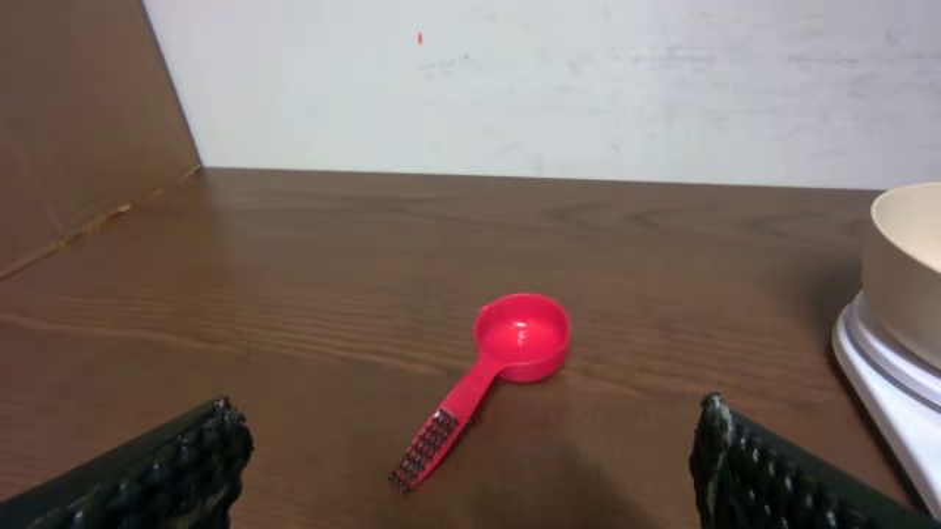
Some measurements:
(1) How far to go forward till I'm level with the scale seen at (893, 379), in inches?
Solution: Around 5.7 in forward.
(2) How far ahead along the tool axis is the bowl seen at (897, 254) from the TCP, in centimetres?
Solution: That'd be 15.6 cm.
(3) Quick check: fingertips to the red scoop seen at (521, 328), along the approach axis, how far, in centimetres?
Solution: 22.0 cm forward.
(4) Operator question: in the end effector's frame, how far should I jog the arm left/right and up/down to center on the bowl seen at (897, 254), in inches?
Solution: It's 8.8 in right and 1.3 in down in the gripper's frame.
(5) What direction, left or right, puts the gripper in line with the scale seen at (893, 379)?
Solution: The scale seen at (893, 379)? right.
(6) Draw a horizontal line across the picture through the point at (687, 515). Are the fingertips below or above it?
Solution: The fingertips appear above the point at (687, 515) in the picture.
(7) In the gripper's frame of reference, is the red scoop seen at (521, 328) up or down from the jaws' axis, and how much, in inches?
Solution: The gripper should go 4.8 in down.
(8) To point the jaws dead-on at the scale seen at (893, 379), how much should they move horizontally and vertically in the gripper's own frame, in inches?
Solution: Move 9.5 in right and 4.2 in down.
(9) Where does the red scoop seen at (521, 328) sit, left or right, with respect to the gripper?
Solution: right
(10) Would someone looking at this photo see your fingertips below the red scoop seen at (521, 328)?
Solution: Yes.
